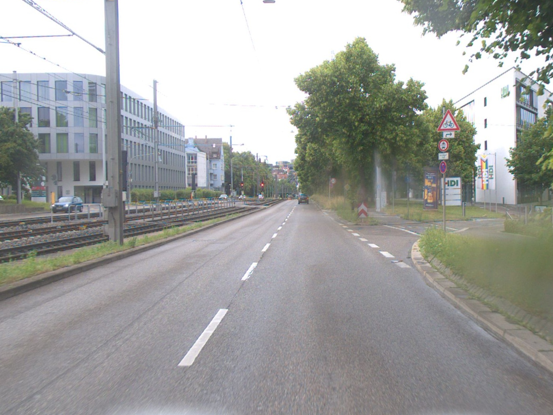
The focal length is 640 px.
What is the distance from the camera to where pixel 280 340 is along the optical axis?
7.20 metres

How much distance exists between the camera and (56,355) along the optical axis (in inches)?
259

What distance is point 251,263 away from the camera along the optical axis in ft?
48.6

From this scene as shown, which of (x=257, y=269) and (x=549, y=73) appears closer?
(x=549, y=73)

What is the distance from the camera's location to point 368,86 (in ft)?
123

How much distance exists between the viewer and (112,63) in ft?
60.5

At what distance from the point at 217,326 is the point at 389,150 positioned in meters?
30.2

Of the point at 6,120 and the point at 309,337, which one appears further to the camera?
the point at 6,120

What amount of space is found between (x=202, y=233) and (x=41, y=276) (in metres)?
15.4

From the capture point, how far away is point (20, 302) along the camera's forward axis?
966 centimetres

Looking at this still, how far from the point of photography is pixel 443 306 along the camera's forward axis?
9114 millimetres

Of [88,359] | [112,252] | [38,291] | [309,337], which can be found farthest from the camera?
[112,252]

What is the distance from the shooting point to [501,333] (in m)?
7.38

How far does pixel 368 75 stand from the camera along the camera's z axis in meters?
37.4

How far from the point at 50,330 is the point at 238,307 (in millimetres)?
2531

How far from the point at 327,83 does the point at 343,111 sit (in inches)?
73.3

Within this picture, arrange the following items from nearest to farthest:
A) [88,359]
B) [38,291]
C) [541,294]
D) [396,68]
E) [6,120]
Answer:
[88,359] < [541,294] < [38,291] < [396,68] < [6,120]

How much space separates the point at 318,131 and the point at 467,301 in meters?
30.3

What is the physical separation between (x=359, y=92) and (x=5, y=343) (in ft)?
103

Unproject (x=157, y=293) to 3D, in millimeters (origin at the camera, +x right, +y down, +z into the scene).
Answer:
(-1915, 1323, 10529)

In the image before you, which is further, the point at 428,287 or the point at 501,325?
the point at 428,287

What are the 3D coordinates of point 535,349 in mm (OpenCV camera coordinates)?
(2638, 1375, 6399)

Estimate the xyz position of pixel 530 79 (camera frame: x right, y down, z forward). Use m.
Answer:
(3.54, -1.71, 8.74)
